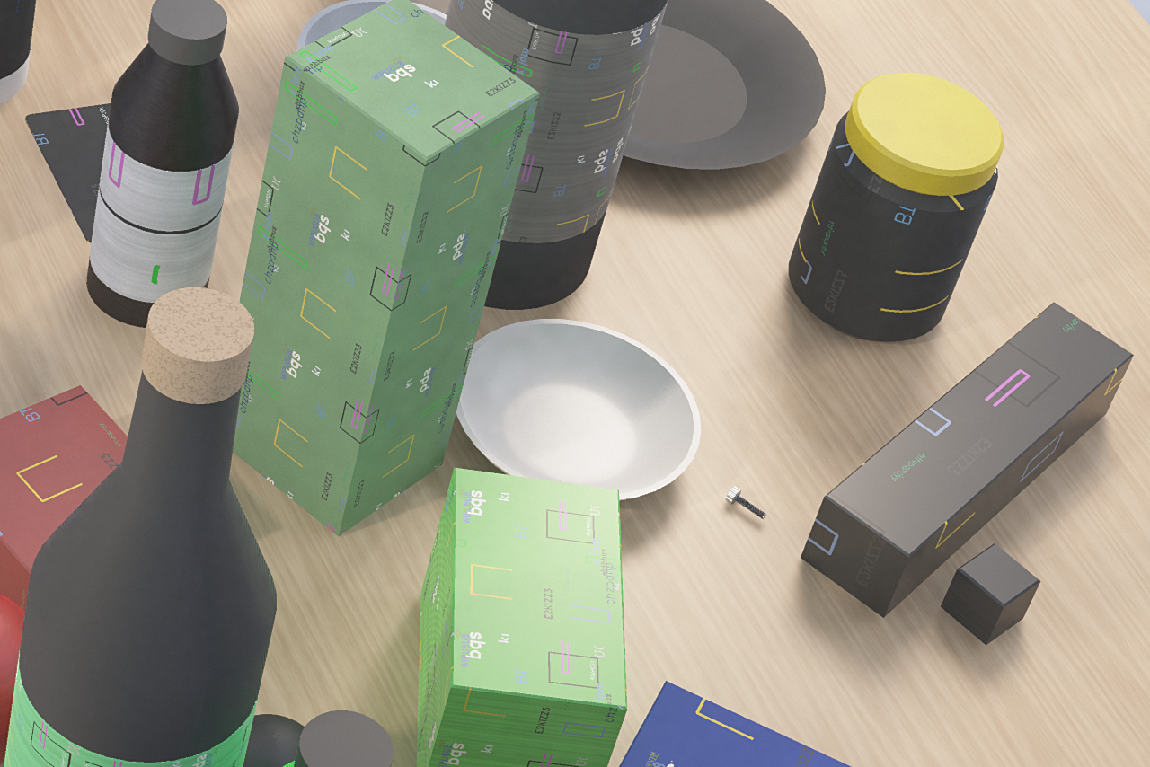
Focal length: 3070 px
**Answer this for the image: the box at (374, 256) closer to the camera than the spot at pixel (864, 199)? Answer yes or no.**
yes

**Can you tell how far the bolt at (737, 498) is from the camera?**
1.29 m

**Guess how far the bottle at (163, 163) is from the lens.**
1.23 m

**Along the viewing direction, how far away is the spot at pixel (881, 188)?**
1.32 m

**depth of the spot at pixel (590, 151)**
1.29 m

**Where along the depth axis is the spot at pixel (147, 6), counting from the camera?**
1.44 m

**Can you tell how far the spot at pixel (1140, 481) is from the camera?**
1.35 m

